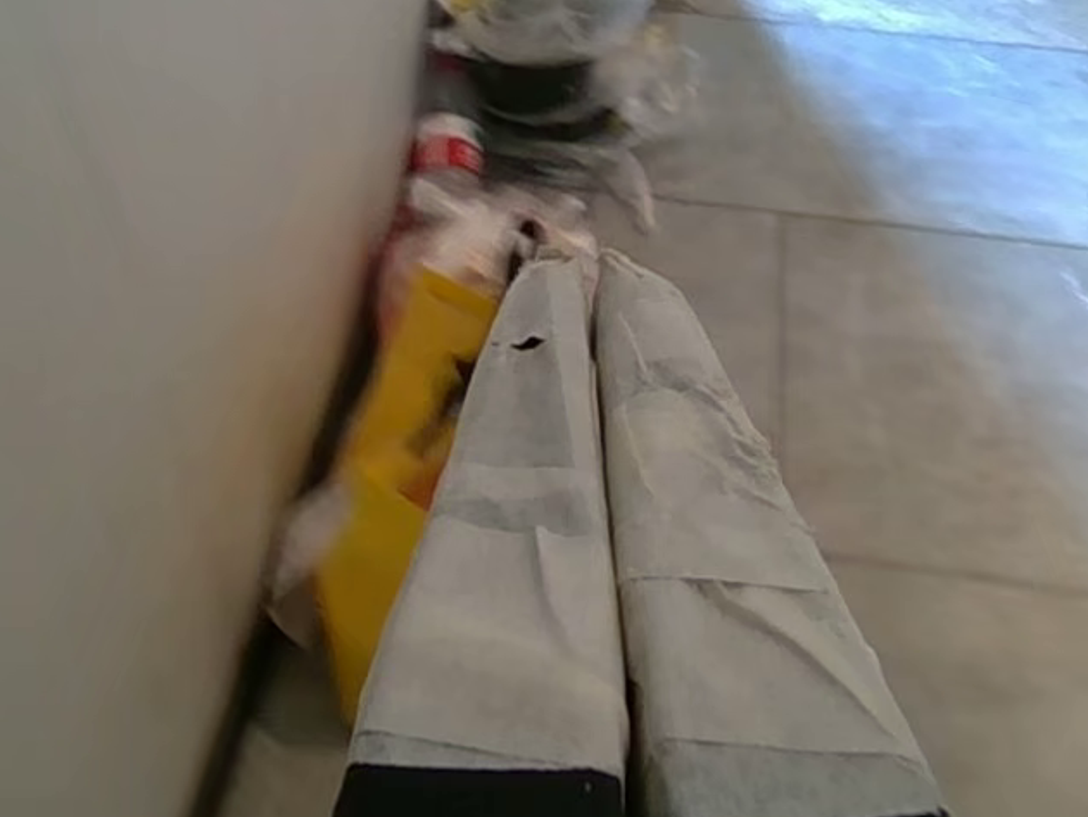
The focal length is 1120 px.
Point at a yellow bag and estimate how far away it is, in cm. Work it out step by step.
Position in the image: (404, 415)
Edge pixels: (329, 651), (452, 283)
Apparent size = √((452 - 329)² + (651 - 283)²) = 388 px
True size ≈ 25.6 cm
Depth = focal length × true size / apparent size = 1120 × 25.6 / 388 = 73.9 cm
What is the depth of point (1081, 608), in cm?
84.7
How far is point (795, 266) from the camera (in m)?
1.100
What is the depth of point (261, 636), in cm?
81.7
